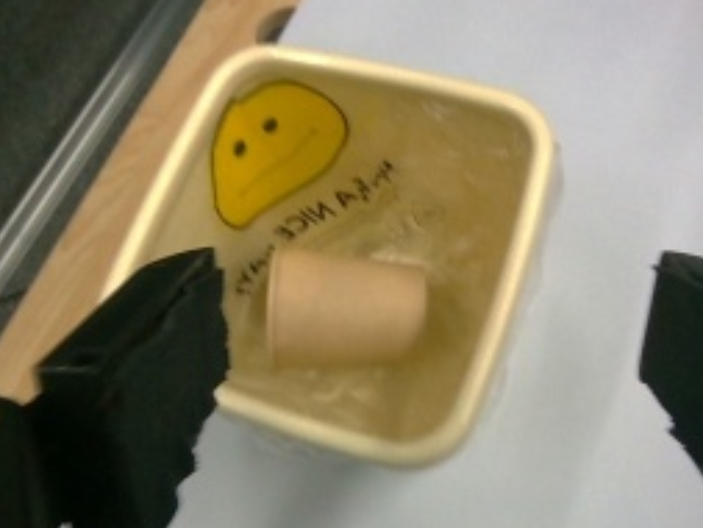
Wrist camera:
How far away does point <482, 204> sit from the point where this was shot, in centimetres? 31.4 cm
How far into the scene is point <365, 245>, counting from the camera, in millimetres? 373 mm
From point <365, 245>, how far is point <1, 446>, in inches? 12.4 in
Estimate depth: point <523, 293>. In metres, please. 0.227 m
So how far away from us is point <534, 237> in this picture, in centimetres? 22.8 cm
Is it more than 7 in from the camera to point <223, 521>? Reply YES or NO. YES
